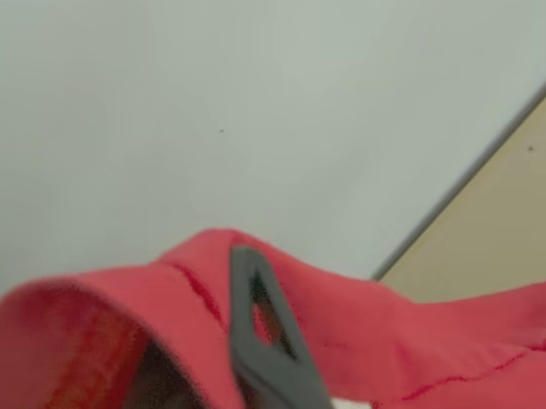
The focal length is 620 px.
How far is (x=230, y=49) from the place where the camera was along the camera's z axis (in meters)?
0.63

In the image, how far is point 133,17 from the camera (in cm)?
52.8

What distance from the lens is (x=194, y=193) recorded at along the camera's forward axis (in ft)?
2.48

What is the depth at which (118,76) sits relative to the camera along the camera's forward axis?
0.56m

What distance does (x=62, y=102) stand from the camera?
0.54 metres

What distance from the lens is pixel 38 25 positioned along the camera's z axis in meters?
0.48

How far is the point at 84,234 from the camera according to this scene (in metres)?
0.68
